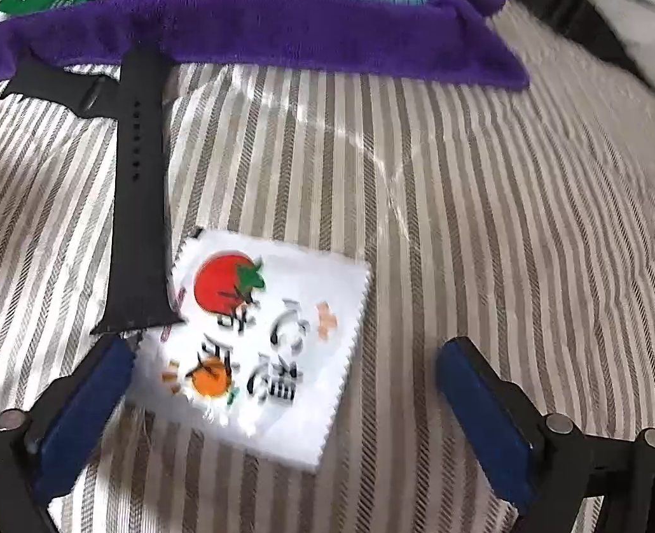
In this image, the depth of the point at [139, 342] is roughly 11.0 centimetres.
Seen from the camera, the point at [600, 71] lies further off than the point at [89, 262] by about 9.0 centimetres.
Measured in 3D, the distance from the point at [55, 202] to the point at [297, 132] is 10.4 centimetres.
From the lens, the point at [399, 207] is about 14.1 centimetres away.
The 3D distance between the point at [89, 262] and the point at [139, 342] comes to 3.7 centimetres.
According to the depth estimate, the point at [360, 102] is 16.0 centimetres from the camera.
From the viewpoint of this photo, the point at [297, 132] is 15.1 centimetres away.
